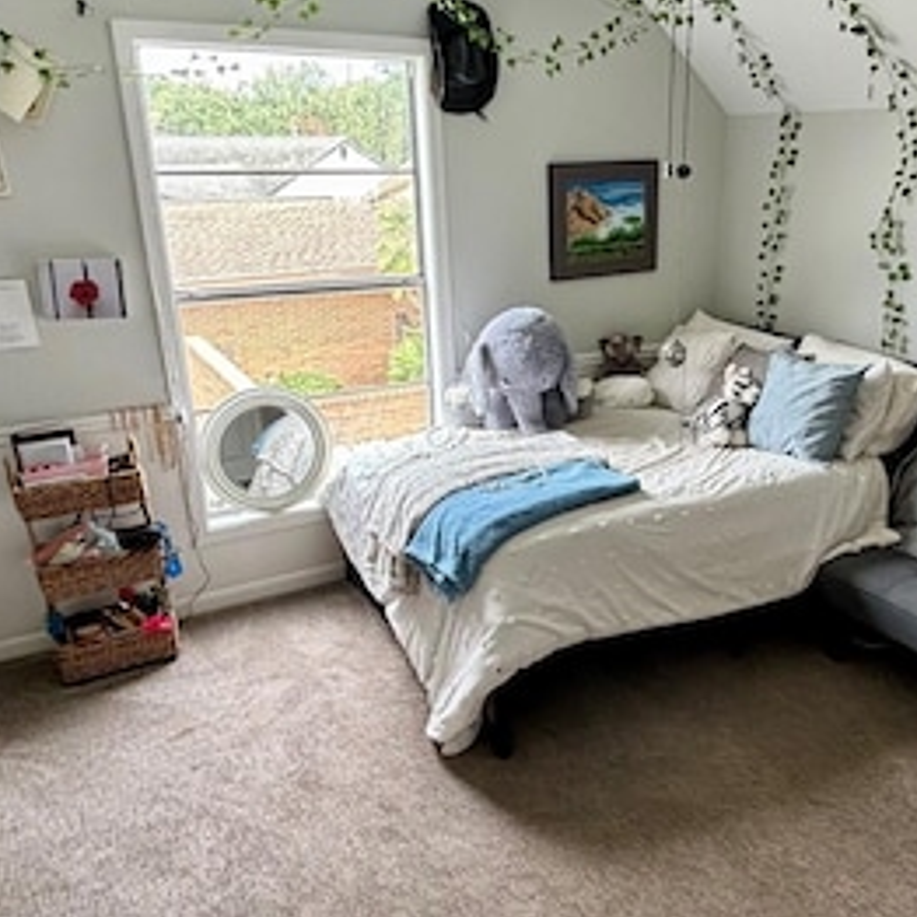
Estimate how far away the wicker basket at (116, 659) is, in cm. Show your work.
Opposite edges: (56, 668), (178, 636)
Physical span ≈ 40.0 cm
Apparent span = √((178 − 56)² + (668 − 636)²) = 126 px
Focal length ≈ 910 px
Distance = focal length × physical span / apparent span = 910 × 40.0 / 126 = 288.9 cm
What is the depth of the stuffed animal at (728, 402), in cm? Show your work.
Opposite edges: (738, 363), (714, 447)
Physical span ≈ 32.0 cm
Apparent span = √((738 − 714)² + (447 − 363)²) = 87 px
Distance = focal length × physical span / apparent span = 910 × 32.0 / 87 = 334.7 cm
